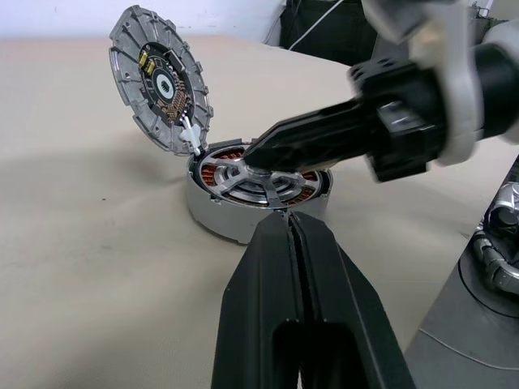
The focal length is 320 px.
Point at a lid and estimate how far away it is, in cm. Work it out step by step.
Position in the image: (156, 70)
Edge pixels: (121, 16), (201, 148)
Apparent size = √((201 − 121)² + (148 − 16)²) = 154 px
Physical size ≈ 8.9 cm
Depth = focal length × physical size ÷ apparent size = 320 × 8.9 ÷ 154 = 18.5 cm
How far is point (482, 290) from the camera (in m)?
1.01
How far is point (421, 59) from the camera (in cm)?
14.5
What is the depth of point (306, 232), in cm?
7.9
